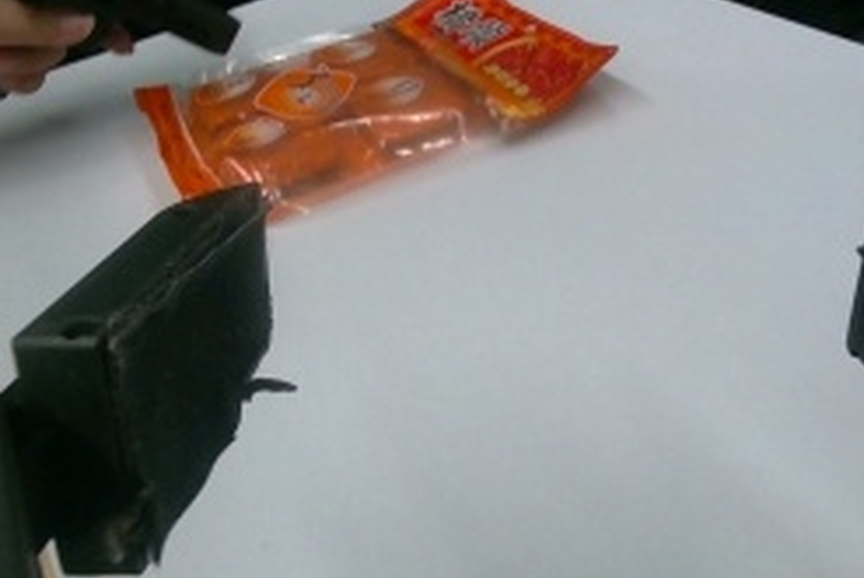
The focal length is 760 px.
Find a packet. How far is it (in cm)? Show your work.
Position in the image: (348, 103)
Edges: (170, 169), (553, 26)
Apparent size = sqrt((553 - 170)^2 + (169 - 26)^2) = 409 px
Actual size: about 25.0 cm
Depth = focal length * actual size / apparent size = 760 * 25.0 / 409 = 46.5 cm
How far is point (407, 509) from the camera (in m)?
0.257
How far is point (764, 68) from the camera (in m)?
0.468
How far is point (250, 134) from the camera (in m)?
0.414
